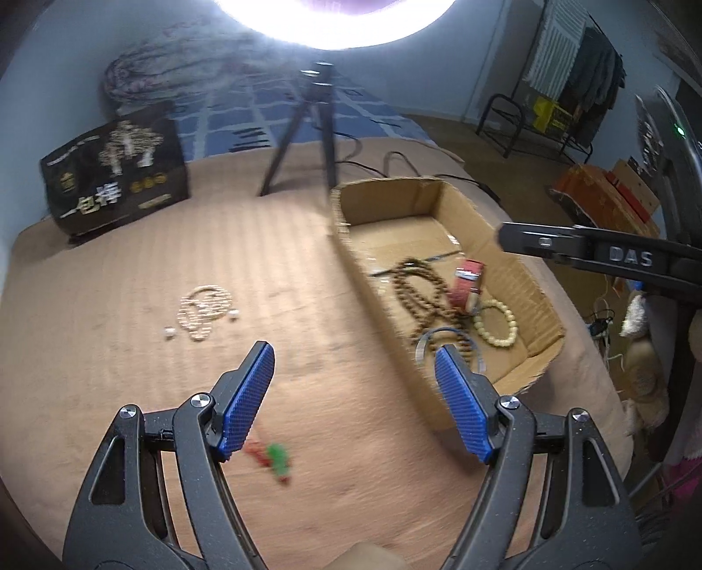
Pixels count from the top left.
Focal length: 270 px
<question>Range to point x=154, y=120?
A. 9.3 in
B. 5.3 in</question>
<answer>A.</answer>
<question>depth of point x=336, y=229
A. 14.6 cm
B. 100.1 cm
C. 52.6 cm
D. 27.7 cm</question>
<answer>D.</answer>
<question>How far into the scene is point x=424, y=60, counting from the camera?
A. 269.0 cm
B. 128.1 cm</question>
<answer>B.</answer>
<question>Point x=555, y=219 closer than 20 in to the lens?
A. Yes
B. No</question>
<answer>B.</answer>
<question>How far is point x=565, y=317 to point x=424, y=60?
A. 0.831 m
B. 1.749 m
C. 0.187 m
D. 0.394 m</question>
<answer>B.</answer>
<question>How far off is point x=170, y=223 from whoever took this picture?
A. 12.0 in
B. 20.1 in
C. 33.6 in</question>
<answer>A.</answer>
